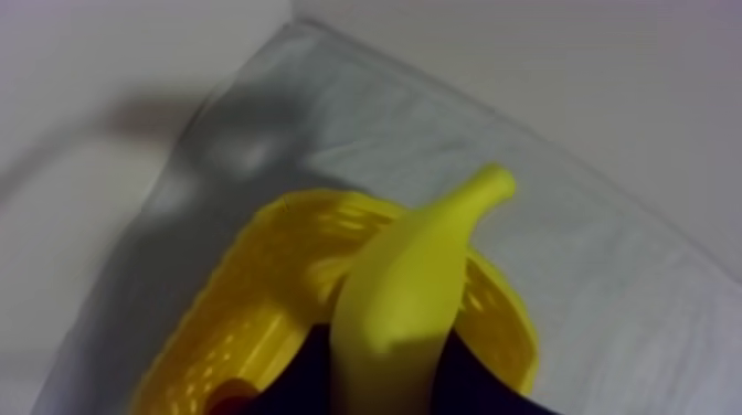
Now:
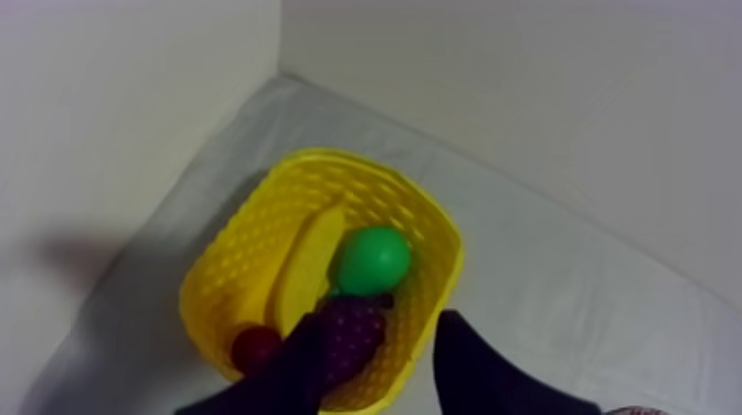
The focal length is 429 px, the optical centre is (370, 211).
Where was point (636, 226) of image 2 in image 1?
out of view
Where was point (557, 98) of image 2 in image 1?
[700, 104]
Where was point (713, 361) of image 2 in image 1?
out of view
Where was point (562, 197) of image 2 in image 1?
[668, 215]
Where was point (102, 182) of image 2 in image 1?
[26, 237]
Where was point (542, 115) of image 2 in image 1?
[673, 119]
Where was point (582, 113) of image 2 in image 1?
[729, 131]
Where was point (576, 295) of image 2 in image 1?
[658, 353]
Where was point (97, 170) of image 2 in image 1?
[13, 228]
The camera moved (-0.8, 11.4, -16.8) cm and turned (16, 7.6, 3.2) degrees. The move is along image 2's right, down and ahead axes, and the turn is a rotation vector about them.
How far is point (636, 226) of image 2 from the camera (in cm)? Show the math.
Match in image 1: out of view, so can't triangulate
Depth ≈ 52.9 cm
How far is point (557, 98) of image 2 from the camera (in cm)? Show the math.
Match in image 1: (700, 104)
Lens distortion: too large to triangulate
Depth ≈ 45.9 cm
